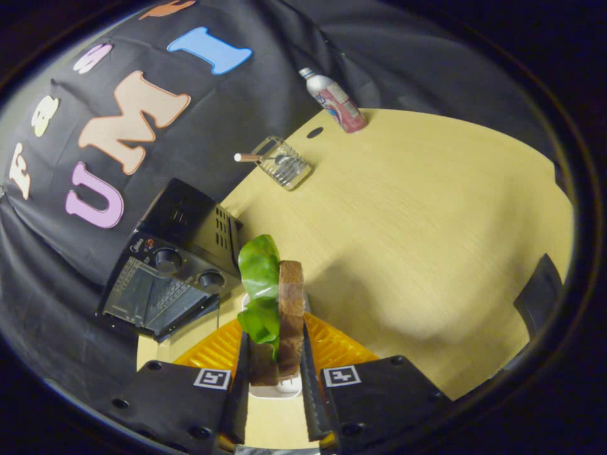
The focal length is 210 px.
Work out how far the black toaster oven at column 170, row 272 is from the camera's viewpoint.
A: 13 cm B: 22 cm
B
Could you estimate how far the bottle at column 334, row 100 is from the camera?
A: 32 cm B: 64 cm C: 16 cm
A
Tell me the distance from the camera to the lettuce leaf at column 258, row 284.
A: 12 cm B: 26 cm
A
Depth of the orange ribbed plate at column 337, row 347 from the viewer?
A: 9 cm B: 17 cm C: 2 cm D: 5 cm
A
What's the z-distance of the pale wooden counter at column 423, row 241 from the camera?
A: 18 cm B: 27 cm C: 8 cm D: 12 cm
A
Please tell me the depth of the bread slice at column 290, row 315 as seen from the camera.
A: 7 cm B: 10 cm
B
